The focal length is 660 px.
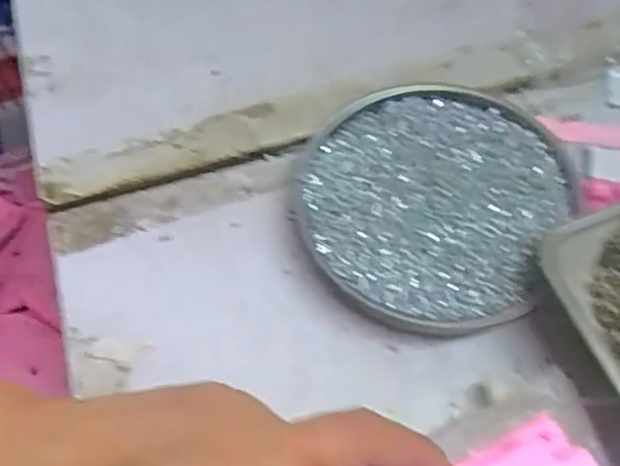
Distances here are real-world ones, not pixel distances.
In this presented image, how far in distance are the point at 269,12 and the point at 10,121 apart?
974 mm

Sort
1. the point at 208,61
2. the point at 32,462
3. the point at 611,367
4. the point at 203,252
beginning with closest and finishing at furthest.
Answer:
1. the point at 32,462
2. the point at 611,367
3. the point at 203,252
4. the point at 208,61

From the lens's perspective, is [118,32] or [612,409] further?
[118,32]

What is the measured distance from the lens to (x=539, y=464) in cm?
22.8

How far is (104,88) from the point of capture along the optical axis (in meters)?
0.380

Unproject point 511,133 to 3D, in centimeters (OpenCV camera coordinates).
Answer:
(10.5, -5.2, 34.1)

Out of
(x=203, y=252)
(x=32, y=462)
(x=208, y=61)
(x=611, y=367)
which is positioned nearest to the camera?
(x=32, y=462)

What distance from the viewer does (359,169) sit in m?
0.329

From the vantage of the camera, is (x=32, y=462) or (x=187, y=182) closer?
(x=32, y=462)

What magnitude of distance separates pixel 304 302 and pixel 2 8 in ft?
3.111

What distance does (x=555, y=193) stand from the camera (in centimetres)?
32.2

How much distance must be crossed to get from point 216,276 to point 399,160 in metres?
0.111

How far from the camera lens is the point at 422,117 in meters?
0.349

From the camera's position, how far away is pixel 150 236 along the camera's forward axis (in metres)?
0.343

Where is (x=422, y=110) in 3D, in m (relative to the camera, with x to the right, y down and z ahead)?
(0.060, -0.065, 0.350)

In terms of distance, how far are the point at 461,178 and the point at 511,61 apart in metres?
0.101

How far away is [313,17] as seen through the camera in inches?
16.29

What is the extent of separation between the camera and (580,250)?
283mm

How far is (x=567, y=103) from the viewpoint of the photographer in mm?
382

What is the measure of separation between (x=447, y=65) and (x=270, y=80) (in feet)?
0.341

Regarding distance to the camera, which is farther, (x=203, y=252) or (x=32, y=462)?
(x=203, y=252)

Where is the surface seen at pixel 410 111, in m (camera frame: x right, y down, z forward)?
(0.054, -0.065, 0.351)

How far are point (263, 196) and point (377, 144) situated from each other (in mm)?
66
